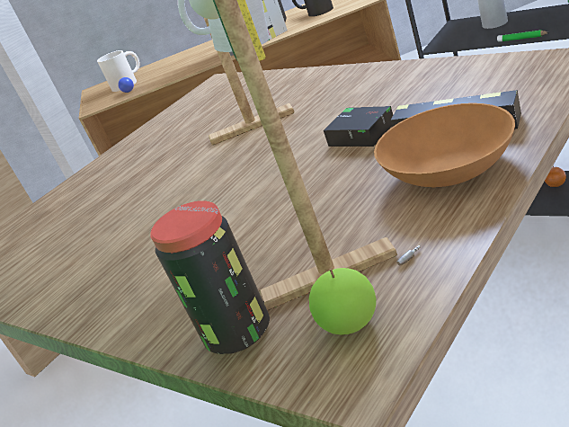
* **range to the box at pixel (359, 127):** 1.01 m
* **Euclidean distance the spot at pixel (530, 338) to the jar at pixel (210, 277):** 1.21 m
* **closer one (the bowl at pixel (446, 144), the jar at pixel (210, 277)):** the jar
* **foreground pick, the spot at pixel (108, 133) vs the spot at pixel (80, 205):** the spot at pixel (80, 205)
